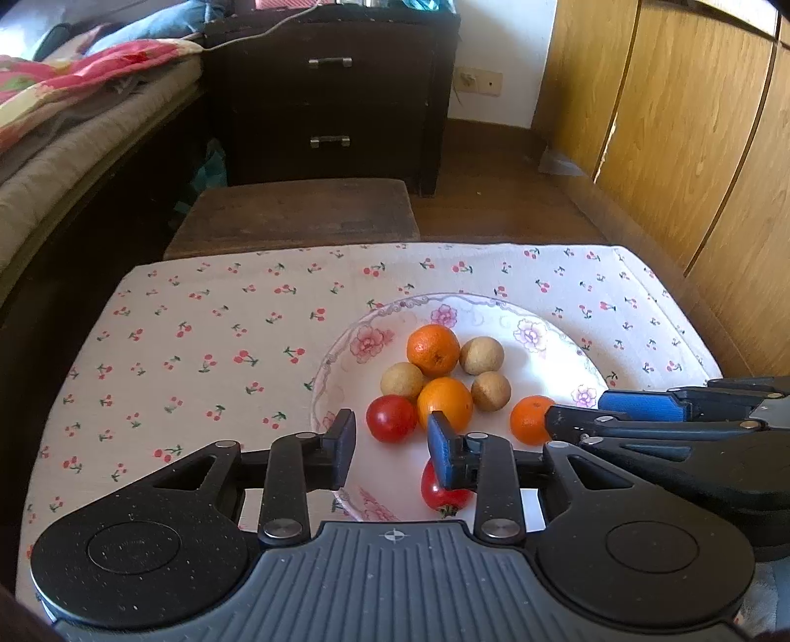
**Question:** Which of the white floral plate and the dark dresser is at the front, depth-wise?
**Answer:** The white floral plate.

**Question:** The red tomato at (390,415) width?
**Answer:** 2.8 centimetres.

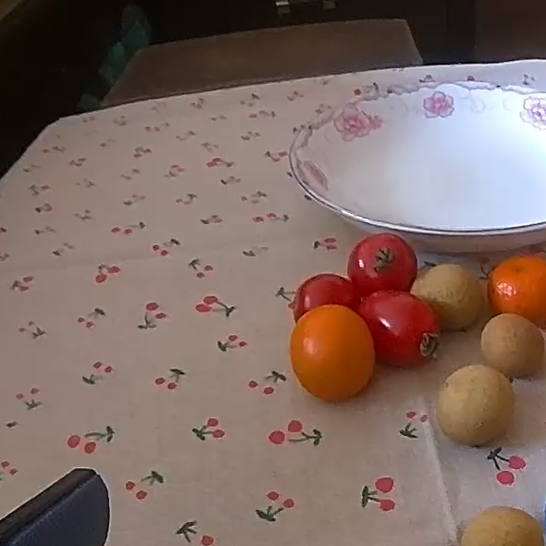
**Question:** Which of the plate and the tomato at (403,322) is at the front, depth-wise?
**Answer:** The tomato.

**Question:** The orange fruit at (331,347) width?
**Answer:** 3.2 centimetres.

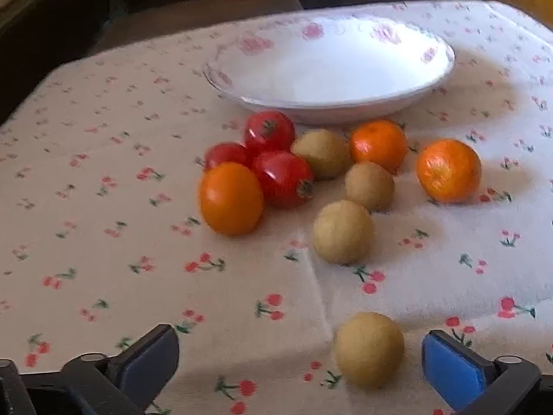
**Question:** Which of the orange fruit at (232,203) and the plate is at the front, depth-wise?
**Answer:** The orange fruit.

